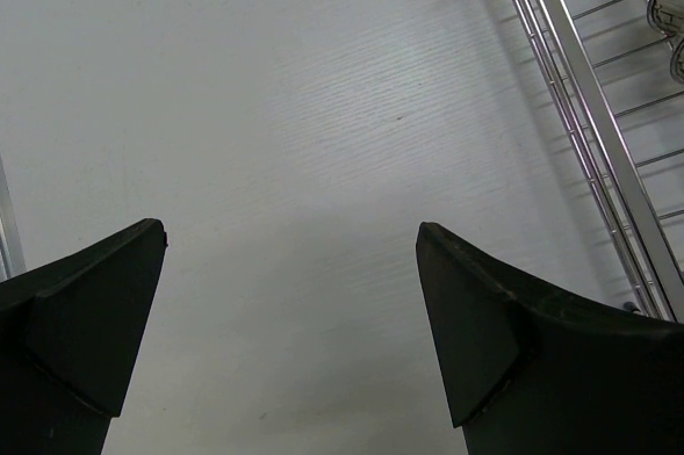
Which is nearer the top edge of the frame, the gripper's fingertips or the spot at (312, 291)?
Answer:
The gripper's fingertips are nearer the top of the frame than the spot at (312, 291).
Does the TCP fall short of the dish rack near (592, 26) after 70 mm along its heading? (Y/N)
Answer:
Y
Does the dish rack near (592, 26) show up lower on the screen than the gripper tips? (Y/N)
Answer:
N.
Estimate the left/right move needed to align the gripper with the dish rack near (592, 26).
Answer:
From here, 7.2 in to the right.
